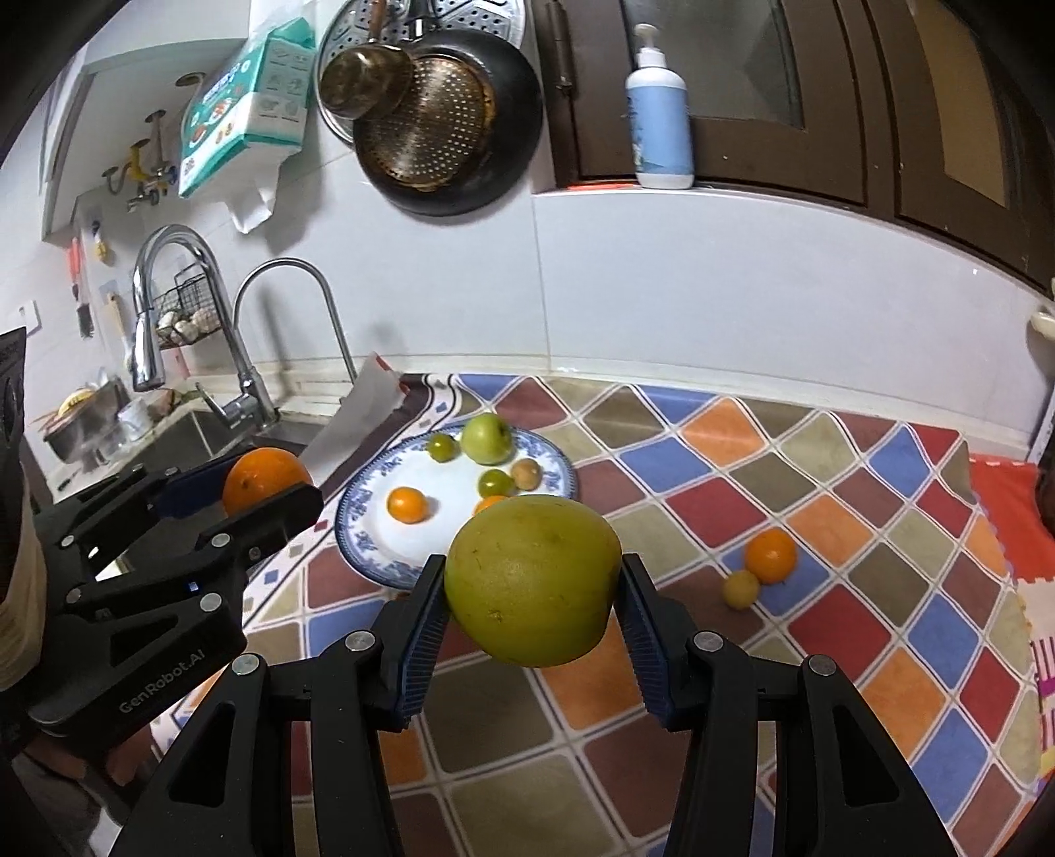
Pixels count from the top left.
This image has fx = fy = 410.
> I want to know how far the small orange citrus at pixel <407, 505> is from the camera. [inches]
13.0 in, roughly.
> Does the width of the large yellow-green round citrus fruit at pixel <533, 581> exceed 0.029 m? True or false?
true
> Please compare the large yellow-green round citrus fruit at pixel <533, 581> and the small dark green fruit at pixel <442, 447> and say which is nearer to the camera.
The large yellow-green round citrus fruit is nearer.
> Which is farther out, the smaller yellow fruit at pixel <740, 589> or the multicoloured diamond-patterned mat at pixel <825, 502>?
The multicoloured diamond-patterned mat is more distant.
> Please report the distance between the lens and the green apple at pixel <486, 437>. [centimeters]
Its depth is about 37.5 cm.
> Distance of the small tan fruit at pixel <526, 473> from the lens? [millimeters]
I'd estimate 352 mm.
